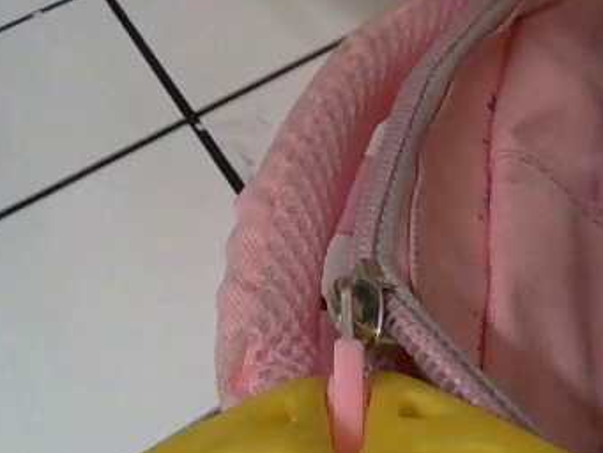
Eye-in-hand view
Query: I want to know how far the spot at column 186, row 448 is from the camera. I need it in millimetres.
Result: 75
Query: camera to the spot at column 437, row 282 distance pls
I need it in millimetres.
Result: 135
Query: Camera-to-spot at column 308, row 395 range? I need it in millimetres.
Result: 87
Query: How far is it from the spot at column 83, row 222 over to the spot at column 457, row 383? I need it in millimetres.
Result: 155
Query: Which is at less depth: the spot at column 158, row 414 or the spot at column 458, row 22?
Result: spot at column 458, row 22
